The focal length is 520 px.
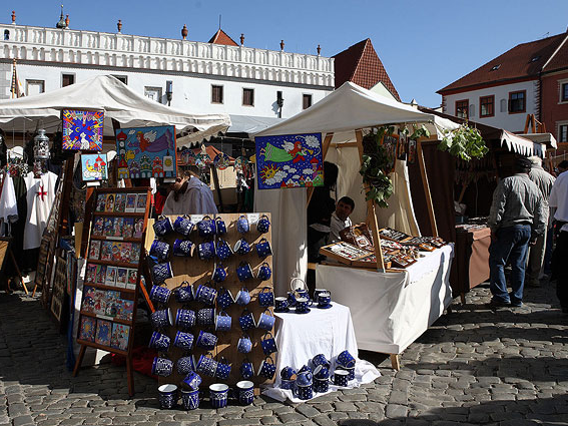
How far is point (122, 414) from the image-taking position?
3.66 metres

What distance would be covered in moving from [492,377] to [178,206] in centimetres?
354

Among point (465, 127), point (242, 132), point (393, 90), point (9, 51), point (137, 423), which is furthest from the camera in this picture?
point (393, 90)

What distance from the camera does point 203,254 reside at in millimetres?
3990

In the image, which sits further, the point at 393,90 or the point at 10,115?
the point at 393,90

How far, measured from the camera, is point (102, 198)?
187 inches

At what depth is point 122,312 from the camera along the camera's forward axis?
13.8 ft

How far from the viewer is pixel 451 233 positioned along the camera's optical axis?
22.8 feet

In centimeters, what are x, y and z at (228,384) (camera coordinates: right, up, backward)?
(-42, -130, -401)

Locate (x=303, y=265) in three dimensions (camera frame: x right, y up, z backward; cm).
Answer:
(19, -52, -532)

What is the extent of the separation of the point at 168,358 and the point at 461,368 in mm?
2539

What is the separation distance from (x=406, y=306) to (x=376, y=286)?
35cm

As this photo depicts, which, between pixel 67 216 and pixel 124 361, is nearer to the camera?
pixel 124 361

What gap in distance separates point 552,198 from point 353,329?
11.1 ft

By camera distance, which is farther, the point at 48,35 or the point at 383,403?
the point at 48,35

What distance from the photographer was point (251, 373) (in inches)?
156

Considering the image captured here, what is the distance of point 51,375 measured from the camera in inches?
175

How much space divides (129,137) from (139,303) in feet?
5.51

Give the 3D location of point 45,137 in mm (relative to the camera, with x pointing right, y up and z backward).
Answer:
(-3357, 1057, -7188)

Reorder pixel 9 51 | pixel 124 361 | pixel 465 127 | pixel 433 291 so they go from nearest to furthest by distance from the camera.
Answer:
pixel 124 361, pixel 433 291, pixel 465 127, pixel 9 51

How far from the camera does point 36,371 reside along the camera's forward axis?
4.53 meters

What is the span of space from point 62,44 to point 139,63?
4.16 m

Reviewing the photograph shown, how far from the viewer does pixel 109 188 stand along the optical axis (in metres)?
4.66
